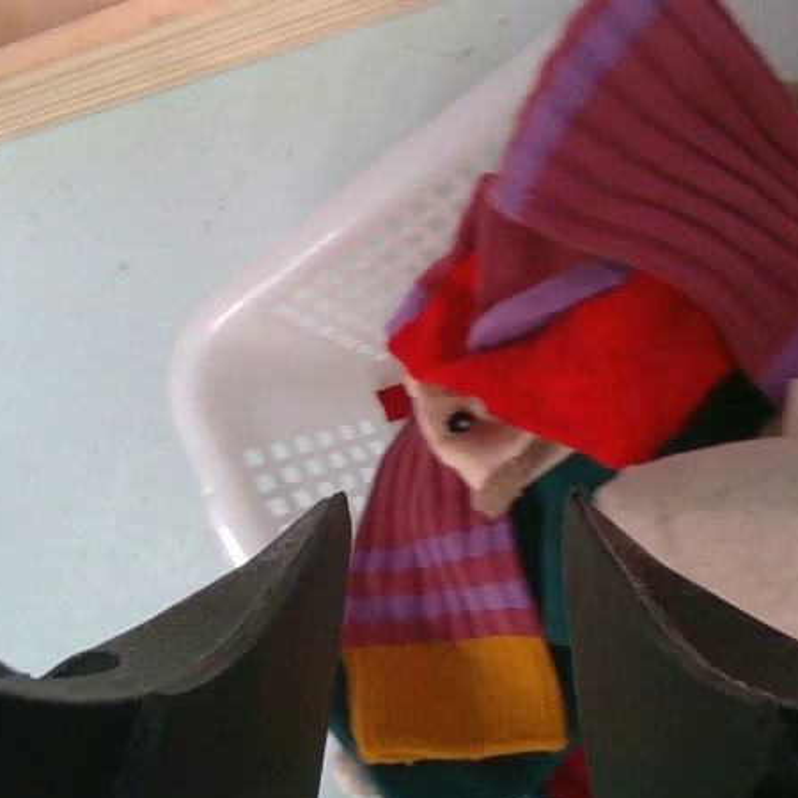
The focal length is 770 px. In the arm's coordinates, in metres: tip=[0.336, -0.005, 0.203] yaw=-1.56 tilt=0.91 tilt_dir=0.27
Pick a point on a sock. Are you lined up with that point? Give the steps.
Sock: pixel (453, 687)
Spot straight below the gripper: (549, 472)
Error right in the image ≈ -0.035 m
Error up in the image ≈ -0.075 m
Image right, in the arm's axes = (cos(yaw), sin(yaw)) = (cos(-1.56), sin(-1.56)) = (0.011, -1.000)
Image up, in the arm's axes = (-sin(yaw), cos(yaw)) = (1.000, 0.011)
Move = error right · image right + error up · image up = -0.035 · (0.011, -1.000) + (-0.075) · (1.000, 0.011) = (-0.075, 0.034) m
New position = tip + move = (0.336, -0.005) + (-0.075, 0.034) = (0.261, 0.029) m
Distance to move = √((-0.075)² + 0.034²) = 0.082 m
Lined up (within 0.02 m)? 0.082 ≥ 0.02, so no
